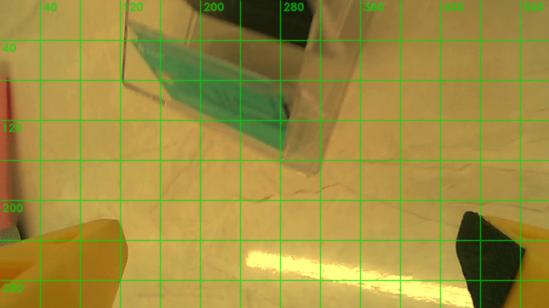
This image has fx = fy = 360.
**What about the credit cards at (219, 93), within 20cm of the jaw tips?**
yes

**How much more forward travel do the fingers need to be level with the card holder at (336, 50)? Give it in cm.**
9.2cm

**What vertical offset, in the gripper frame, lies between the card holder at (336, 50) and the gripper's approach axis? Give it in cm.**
2.0cm up

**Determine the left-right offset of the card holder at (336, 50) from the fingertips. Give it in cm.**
2.0cm right

